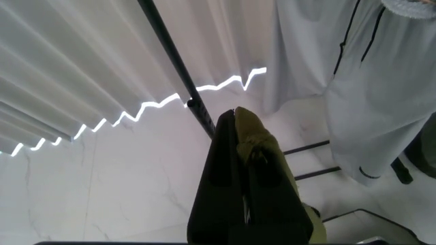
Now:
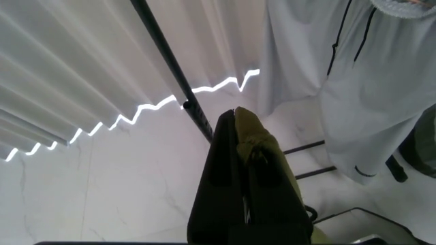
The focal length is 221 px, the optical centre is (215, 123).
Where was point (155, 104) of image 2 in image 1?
[159, 102]
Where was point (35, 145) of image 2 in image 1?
[40, 140]
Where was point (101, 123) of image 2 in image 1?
[104, 119]
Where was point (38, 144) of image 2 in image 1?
[43, 139]
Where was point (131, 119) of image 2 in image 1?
[134, 116]
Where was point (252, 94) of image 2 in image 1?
[256, 93]
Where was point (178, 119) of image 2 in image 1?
[181, 117]
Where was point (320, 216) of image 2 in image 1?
[323, 217]
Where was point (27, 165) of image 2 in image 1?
[31, 159]
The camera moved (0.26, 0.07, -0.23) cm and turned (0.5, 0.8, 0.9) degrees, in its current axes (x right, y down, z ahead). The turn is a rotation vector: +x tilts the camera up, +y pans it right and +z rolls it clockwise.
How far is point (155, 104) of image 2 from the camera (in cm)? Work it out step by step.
Match in image 1: (159, 102)
Lens distortion: small
With the camera's turn undone = (159, 102) rotated by (-0.5, -0.8, -0.9) degrees = (155, 105)
Shift in y = 105 - 104 = 1 px, too small to triangulate
Estimated depth ~ 154.7 cm
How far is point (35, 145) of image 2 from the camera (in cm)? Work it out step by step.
Match in image 1: (40, 140)
Lens distortion: small
With the camera's turn undone = (40, 140) rotated by (-0.5, -0.8, -0.9) degrees = (35, 145)
Shift in x = 35 - 35 = 0 px, too small to triangulate
Estimated depth ~ 159.9 cm
